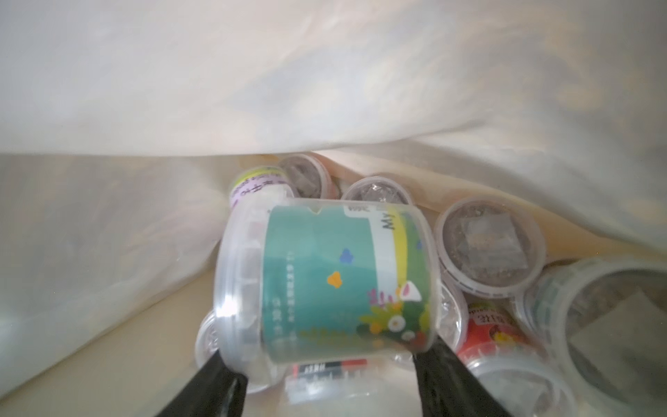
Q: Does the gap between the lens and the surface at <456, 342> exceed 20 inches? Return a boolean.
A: false
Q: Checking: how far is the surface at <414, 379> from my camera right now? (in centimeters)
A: The depth is 18.4 centimeters.
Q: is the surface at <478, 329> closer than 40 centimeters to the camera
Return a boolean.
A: true
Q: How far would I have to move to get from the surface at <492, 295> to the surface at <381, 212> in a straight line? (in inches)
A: It's about 4.9 inches.
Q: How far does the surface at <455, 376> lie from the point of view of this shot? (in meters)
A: It's about 0.068 meters away.
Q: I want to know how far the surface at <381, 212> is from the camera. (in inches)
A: Roughly 3.1 inches.
